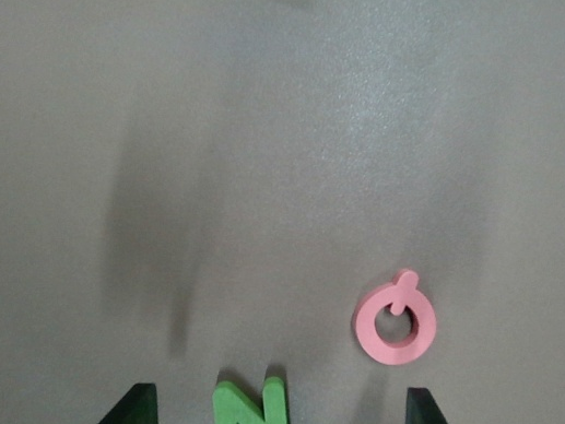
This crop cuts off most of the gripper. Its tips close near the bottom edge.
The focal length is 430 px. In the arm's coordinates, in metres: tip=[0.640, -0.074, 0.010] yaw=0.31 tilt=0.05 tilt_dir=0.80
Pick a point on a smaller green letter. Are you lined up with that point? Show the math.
Smaller green letter: pixel (236, 414)
Where the gripper would land: (283, 397)
Gap right in the picture ≈ -0.019 m
Gap up in the picture ≈ -0.007 m
Picture right, in the arm's axes = (cos(yaw), sin(yaw)) = (cos(0.31), sin(0.31)) = (0.952, 0.305)
Picture up, in the arm's axes = (-sin(yaw), cos(yaw)) = (-0.305, 0.952)
Move = gap right · picture right + gap up · picture up = -0.019 · (0.952, 0.305) + (-0.007) · (-0.305, 0.952) = (-0.016, -0.012) m
Target = tip + move = (0.640, -0.074) + (-0.016, -0.012) = (0.624, -0.086) m
Length of the move = √((-0.016)² + (-0.012)²) = 0.02000 m
Lined up (within 0.02 m)? 0.02000 ≥ 0.02, so no
